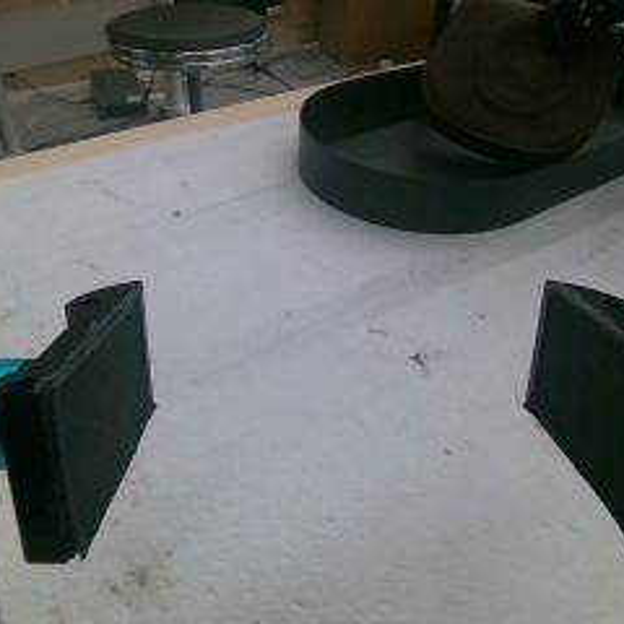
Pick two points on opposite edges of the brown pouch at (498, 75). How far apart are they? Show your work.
Physical size: about 10.6 cm
Edge pixels: (427, 55), (607, 108)
Apparent size = sqrt((607 - 427)^2 + (108 - 55)^2) = 188 px
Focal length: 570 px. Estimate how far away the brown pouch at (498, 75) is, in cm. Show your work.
Distance from the camera = focal length * physical size / apparent size = 570 * 10.6 / 188 = 32.1 cm
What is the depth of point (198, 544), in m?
0.163
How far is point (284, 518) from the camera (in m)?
0.170
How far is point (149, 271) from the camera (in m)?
0.264
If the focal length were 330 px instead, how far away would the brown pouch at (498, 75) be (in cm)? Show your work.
Distance from the camera = focal length * physical size / apparent size = 330 * 10.6 / 188 = 18.6 cm
